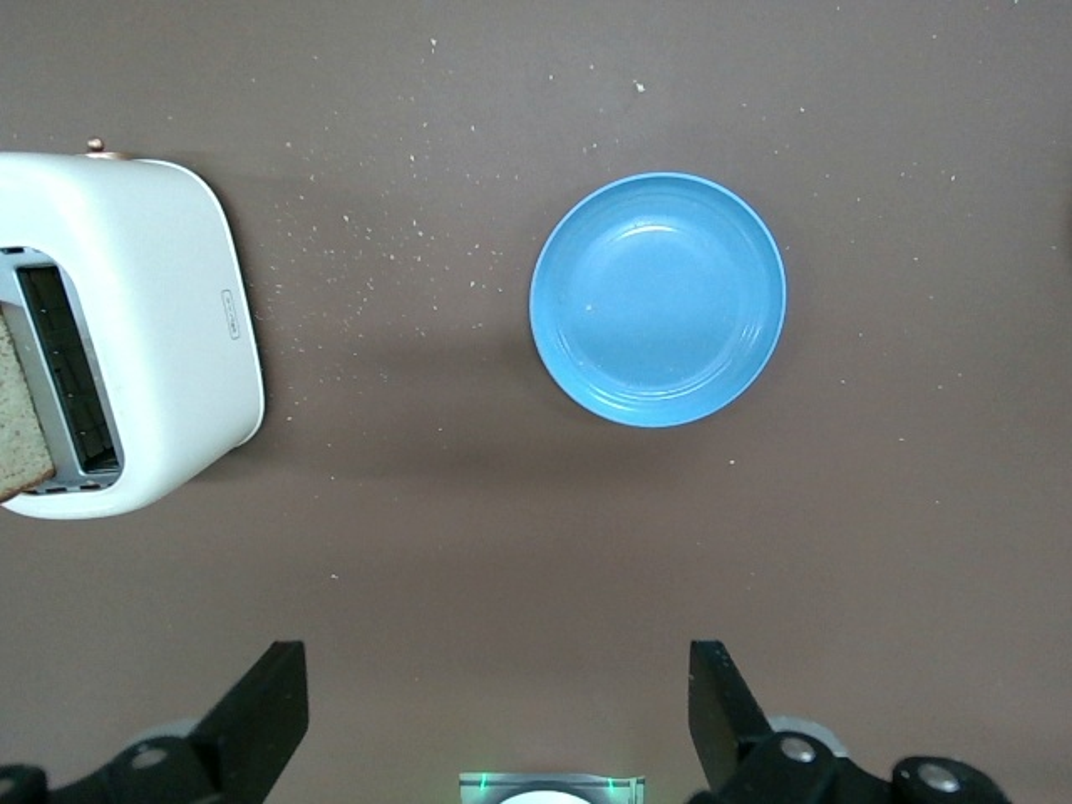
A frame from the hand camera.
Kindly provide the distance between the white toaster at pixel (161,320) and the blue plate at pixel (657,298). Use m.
0.351

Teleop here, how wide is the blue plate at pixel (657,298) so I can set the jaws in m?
0.198

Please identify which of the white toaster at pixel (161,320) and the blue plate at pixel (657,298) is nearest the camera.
white toaster

